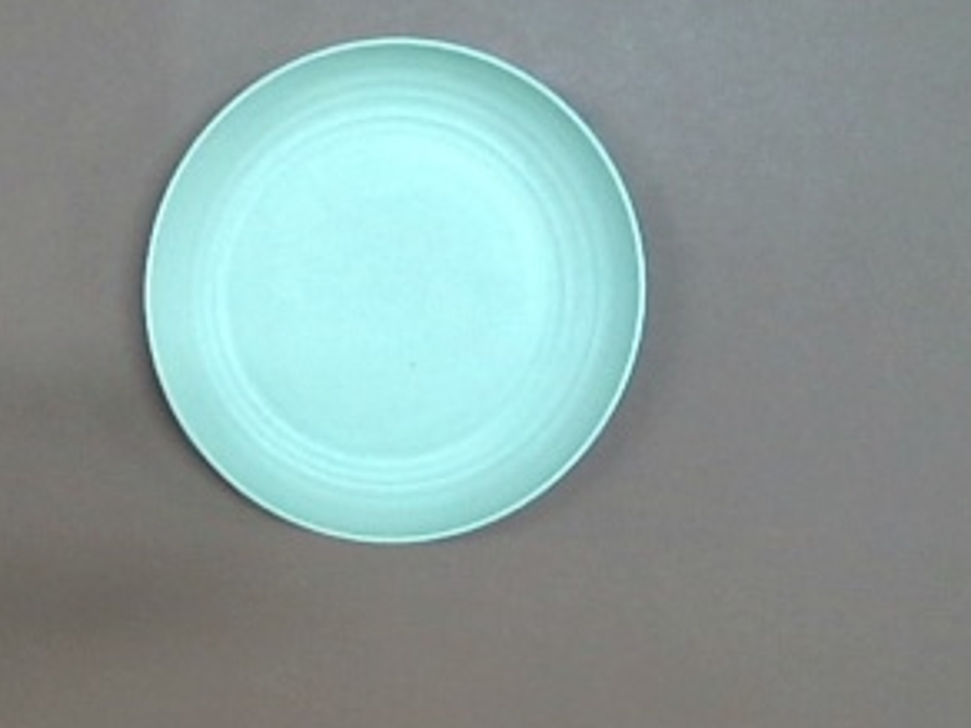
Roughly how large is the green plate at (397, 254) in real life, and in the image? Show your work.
Actual size ~ 22.4 cm
Edges: (395, 41), (395, 540)
Size in pixels = 540 - 41 = 499 px
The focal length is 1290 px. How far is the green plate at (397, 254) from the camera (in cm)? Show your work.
Distance from the camera = focal length * actual size / size in pixels = 1290 * 22.4 / 499 = 57.9 cm
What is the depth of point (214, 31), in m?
0.573
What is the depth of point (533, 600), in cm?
63.1
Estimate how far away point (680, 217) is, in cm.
58.9
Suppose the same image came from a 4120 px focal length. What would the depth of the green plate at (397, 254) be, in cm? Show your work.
Distance from the camera = focal length * actual size / size in pixels = 4120 * 22.4 / 499 = 184.9 cm
